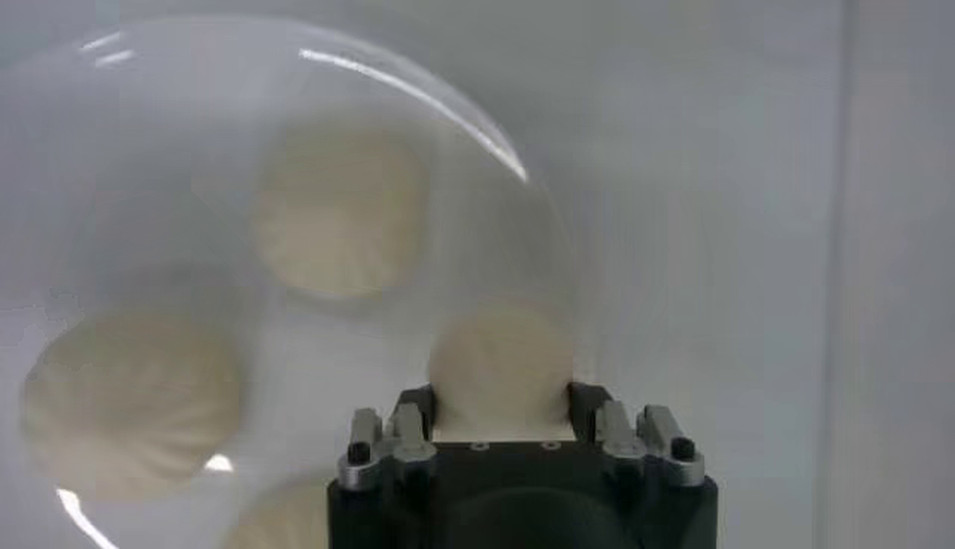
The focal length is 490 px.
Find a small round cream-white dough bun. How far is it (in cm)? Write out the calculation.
Location: (130, 399)
Edges: (130, 311), (130, 499)
Apparent size = 499 − 311 = 188 px
Physical size ≈ 7.9 cm
Depth = focal length × physical size / apparent size = 490 × 7.9 / 188 = 20.6 cm
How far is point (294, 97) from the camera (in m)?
0.23
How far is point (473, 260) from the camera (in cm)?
25.3
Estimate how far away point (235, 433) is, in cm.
22.8
